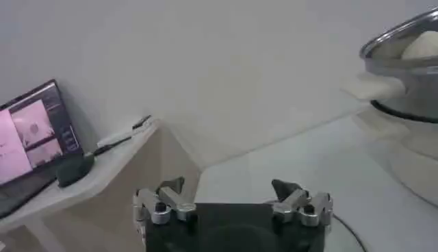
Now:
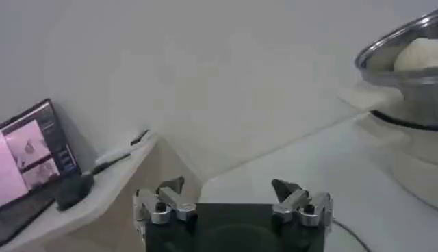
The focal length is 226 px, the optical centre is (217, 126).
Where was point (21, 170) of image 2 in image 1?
[26, 149]
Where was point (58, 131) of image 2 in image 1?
[63, 112]
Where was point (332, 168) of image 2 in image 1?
[331, 162]
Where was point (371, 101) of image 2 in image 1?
[373, 90]
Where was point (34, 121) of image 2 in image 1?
[40, 101]
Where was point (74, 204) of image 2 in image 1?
[74, 182]
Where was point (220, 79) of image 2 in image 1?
[224, 67]
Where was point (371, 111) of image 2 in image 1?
[373, 104]
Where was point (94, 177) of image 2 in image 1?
[95, 157]
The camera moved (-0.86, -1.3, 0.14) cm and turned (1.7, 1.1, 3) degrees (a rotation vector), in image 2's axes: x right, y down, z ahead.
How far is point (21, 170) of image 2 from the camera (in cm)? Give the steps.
Match in image 1: (26, 149)
Lens distortion: small
With the camera's turn undone = (26, 149) rotated by (-1.7, -1.1, -3) degrees = (19, 167)
Shift in y = 167 - 170 = -3 px, too small to triangulate
Depth by eye ≈ 71.2 cm
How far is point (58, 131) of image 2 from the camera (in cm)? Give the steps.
Match in image 1: (63, 112)
Lens distortion: small
With the camera's turn undone = (63, 112) rotated by (-1.7, -1.1, -3) degrees = (56, 127)
Shift in y = 127 - 131 = -4 px, too small to triangulate
Depth by eye ≈ 68.5 cm
